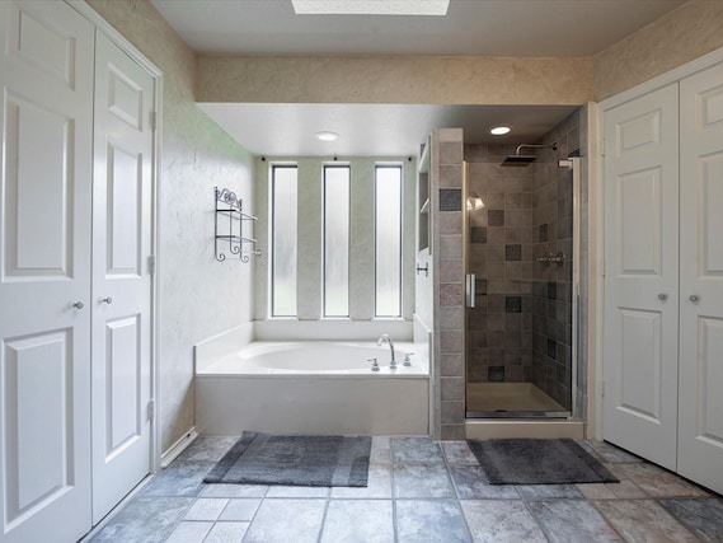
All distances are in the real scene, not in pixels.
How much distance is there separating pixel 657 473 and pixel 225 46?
11.3 feet

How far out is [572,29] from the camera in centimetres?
203

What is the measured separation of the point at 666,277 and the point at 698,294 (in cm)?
16

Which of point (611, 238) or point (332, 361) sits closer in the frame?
point (611, 238)

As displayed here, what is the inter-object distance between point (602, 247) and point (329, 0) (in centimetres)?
210

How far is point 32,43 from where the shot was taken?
1.28 m

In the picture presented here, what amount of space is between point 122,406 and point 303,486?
3.07 feet

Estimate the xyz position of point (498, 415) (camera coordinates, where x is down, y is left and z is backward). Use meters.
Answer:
(0.93, -0.89, -2.38)

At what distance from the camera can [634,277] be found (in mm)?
2104

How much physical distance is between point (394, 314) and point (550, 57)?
237 cm

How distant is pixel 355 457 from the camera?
212 cm

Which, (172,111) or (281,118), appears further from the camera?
(281,118)

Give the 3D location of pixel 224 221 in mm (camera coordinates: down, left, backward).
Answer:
(-386, 1066, -2911)

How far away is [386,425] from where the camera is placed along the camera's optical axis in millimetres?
2393

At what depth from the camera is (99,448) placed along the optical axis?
159cm

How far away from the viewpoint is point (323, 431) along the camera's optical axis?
2.39 metres

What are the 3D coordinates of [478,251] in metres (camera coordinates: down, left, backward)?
(-0.15, -0.86, -2.70)

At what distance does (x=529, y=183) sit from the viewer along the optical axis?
2745 mm

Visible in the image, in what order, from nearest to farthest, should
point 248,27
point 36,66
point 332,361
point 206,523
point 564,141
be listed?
point 36,66 < point 206,523 < point 248,27 < point 564,141 < point 332,361

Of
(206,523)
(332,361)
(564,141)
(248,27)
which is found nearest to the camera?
(206,523)

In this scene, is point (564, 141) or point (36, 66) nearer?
point (36, 66)

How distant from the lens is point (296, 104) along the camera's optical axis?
2344 mm

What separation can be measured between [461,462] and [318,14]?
254cm
